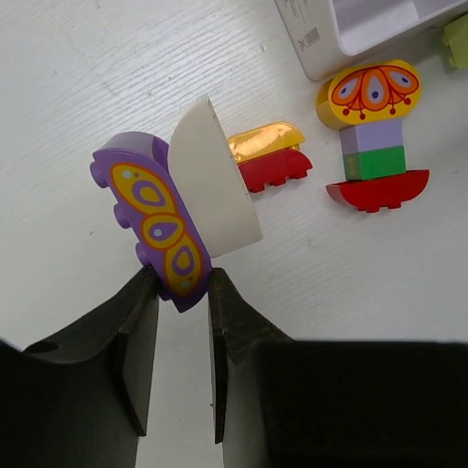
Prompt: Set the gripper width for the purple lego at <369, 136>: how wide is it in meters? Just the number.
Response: 0.018

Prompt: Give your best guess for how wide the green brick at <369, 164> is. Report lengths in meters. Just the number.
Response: 0.019

